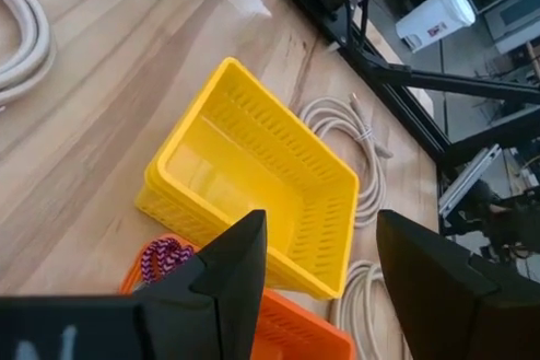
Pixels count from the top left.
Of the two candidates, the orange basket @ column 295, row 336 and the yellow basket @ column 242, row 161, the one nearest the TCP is the orange basket.
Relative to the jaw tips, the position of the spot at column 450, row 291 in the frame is lower.
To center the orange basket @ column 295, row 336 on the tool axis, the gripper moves 0.3 inches left and 5.2 inches down.
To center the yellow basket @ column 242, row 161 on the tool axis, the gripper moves 2.1 inches left and 1.8 inches down.
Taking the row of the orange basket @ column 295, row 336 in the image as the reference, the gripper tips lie above it.
